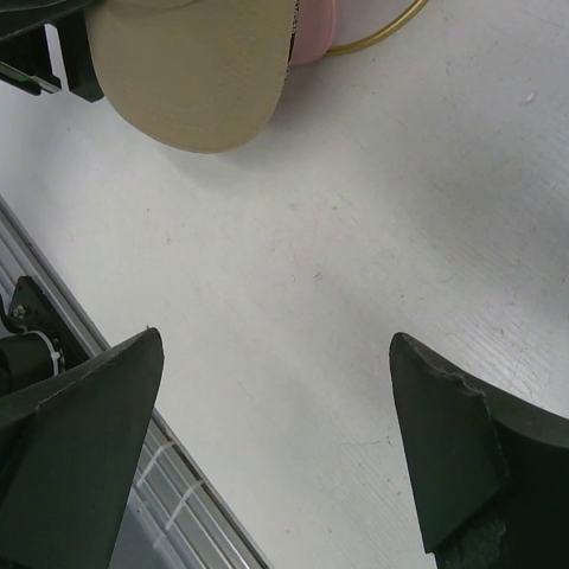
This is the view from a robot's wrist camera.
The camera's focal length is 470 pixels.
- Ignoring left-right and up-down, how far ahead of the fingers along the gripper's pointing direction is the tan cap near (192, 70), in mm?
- 149 millimeters.
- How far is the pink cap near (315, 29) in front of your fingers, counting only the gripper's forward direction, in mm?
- 201 millimeters.
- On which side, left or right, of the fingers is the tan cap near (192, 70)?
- Left.
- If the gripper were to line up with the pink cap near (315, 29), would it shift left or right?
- Right.
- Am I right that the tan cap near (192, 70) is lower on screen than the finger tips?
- No.
